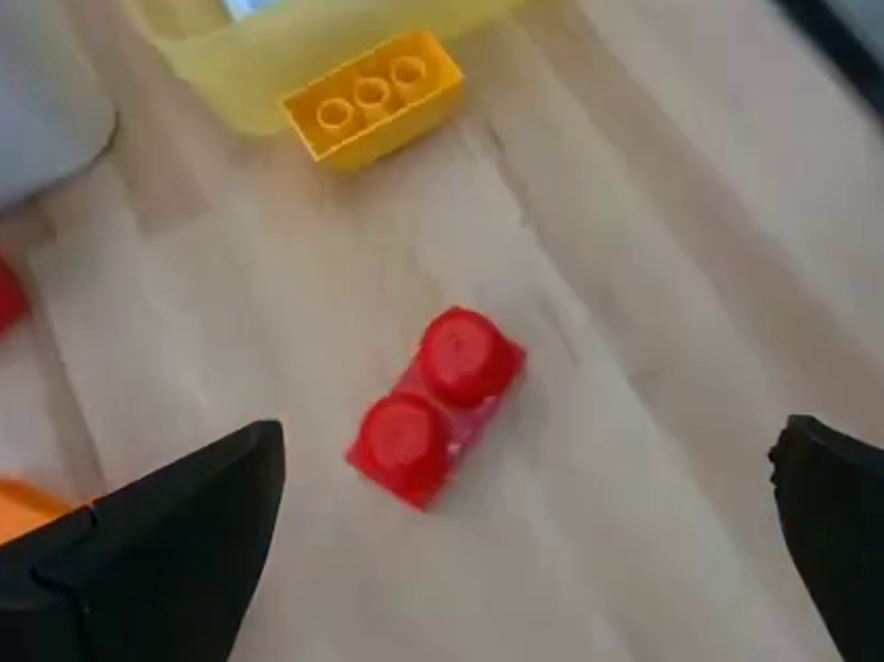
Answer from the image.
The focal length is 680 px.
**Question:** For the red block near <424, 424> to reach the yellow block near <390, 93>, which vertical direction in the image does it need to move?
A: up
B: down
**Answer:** A

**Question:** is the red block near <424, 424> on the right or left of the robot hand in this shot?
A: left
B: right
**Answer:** A

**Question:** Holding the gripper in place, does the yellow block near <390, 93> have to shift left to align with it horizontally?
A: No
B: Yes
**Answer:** A

